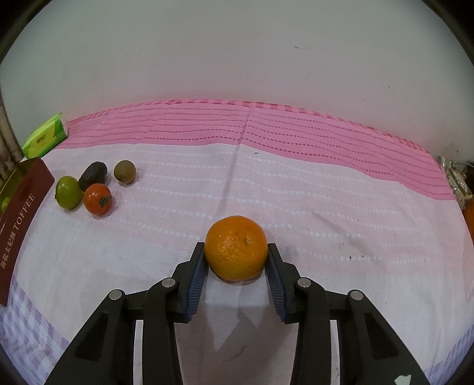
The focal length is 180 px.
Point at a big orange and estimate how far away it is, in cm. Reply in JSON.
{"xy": [236, 248], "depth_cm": 9.6}
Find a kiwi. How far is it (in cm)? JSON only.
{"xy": [125, 171], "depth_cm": 15.9}
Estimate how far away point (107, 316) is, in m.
0.05
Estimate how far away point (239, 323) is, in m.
0.09
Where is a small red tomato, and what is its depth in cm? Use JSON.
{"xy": [98, 198], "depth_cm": 13.2}
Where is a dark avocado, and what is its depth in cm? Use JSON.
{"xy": [93, 175], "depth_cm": 14.8}
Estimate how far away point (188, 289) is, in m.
0.07
